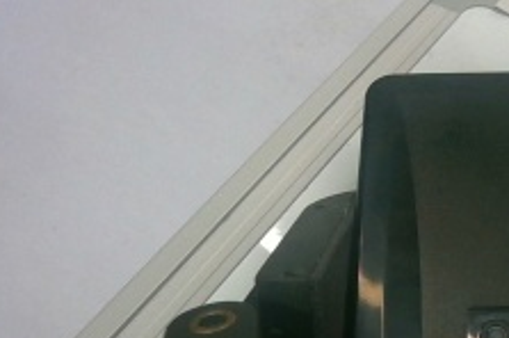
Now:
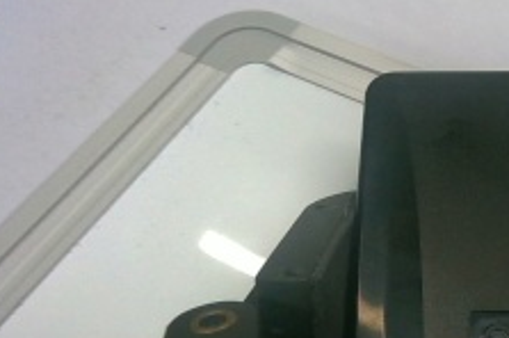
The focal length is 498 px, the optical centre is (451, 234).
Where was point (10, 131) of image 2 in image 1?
[261, 55]
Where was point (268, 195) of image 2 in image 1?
hidden
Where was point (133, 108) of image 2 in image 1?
[378, 38]
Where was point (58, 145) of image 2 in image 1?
[301, 69]
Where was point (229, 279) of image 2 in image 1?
hidden
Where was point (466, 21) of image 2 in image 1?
out of view
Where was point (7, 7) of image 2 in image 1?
out of view
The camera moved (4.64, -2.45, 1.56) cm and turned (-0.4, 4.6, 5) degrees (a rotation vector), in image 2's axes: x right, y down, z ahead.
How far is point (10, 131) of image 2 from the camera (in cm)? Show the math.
Match in image 1: (261, 55)
Lens distortion: small
Without the rotation = (261, 55) rotated by (0.4, -4.6, -5) degrees = (197, 64)
Disparity in x = 197 - 10 = 187 px
Pixels from centre = 197 - 451 = -254 px
Depth = (focal length × move right - pixels from centre × move ahead) / disparity = (498 × 4.64 - (-254) × 1.56) / 187 = (2310.72 - (-396.24)) / 187 = 2706.96 / 187 = 14.5 cm
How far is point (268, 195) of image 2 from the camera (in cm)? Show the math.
Match in image 1: hidden, so can't triangulate
Depth ≈ 12.4 cm
